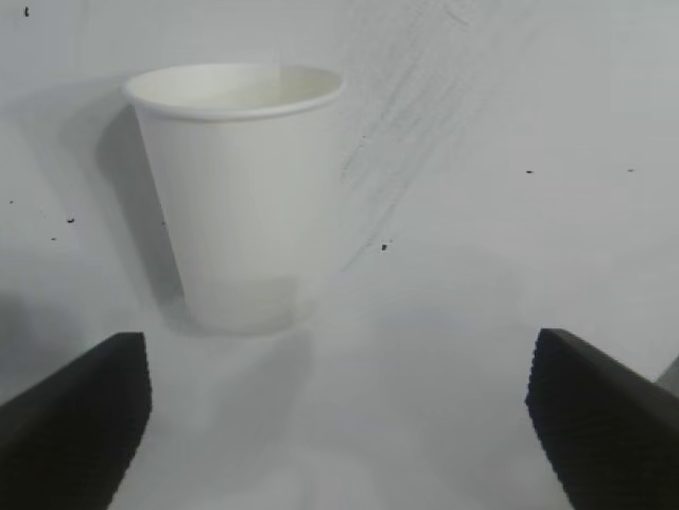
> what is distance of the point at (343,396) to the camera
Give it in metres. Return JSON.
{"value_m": 0.243}
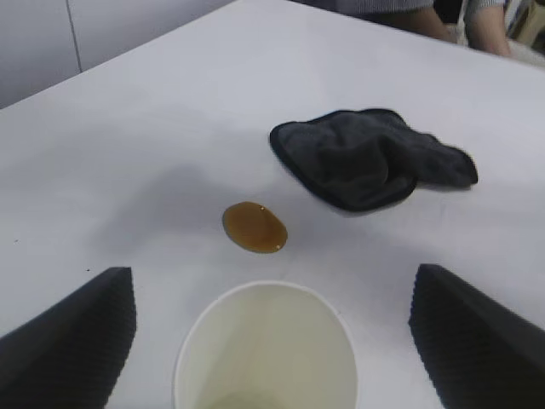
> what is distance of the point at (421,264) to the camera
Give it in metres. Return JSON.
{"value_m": 0.315}
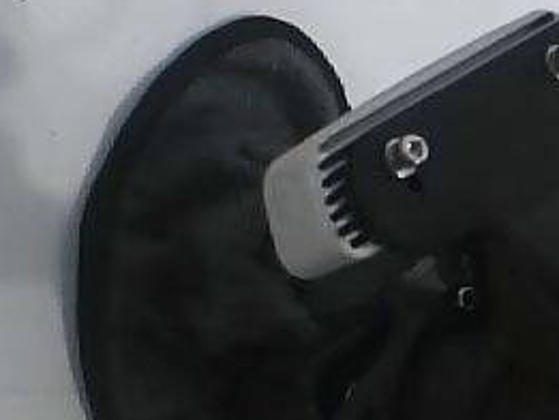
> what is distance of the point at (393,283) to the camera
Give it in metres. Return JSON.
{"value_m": 0.213}
